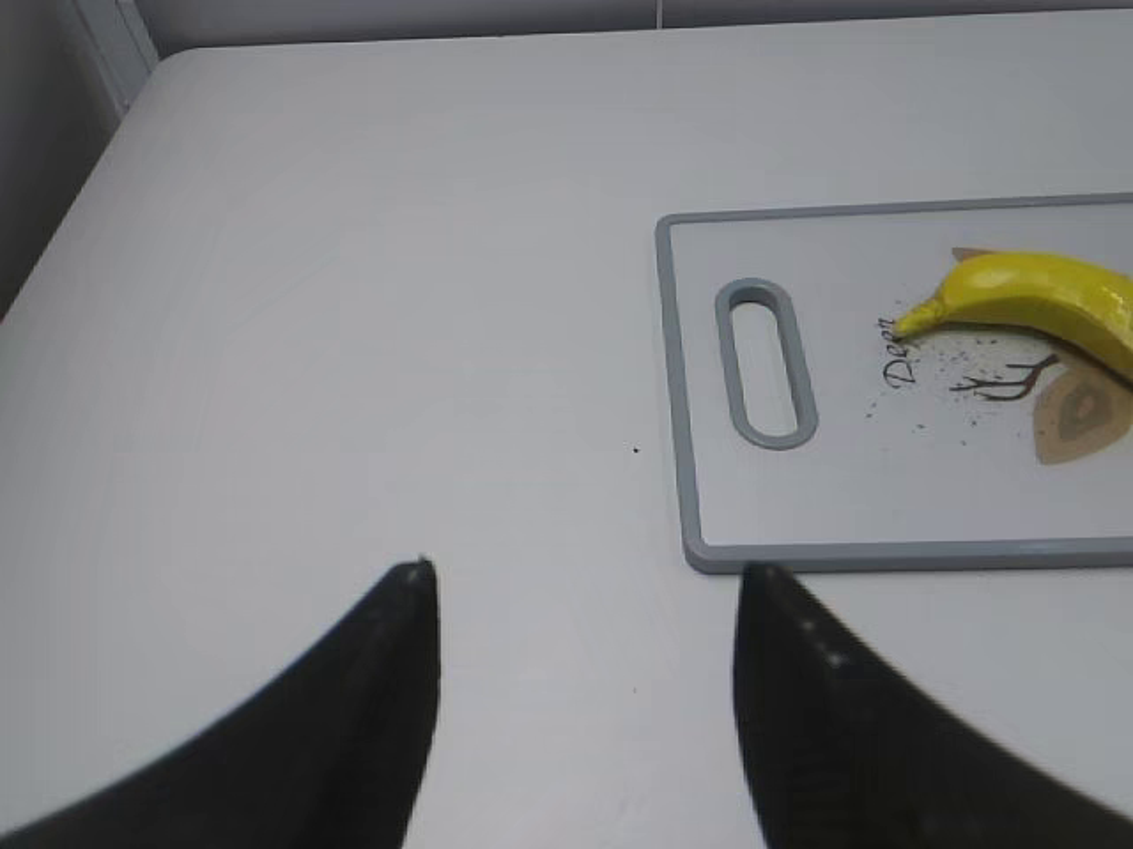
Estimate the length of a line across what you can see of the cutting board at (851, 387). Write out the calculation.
True size ~ 18.8 cm
Edges: (670, 392), (1071, 381)
Apparent size = sqrt((1071 - 670)**2 + (392 - 381)**2) = 401 px
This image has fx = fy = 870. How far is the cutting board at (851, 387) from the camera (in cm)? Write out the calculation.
Depth = focal length * true size / apparent size = 870 * 18.8 / 401 = 40.8 cm
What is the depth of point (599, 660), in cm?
34.7
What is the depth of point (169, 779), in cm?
7.0
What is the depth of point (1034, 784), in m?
0.070
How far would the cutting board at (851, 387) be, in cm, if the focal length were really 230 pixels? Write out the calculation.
Depth = focal length * true size / apparent size = 230 * 18.8 / 401 = 10.8 cm
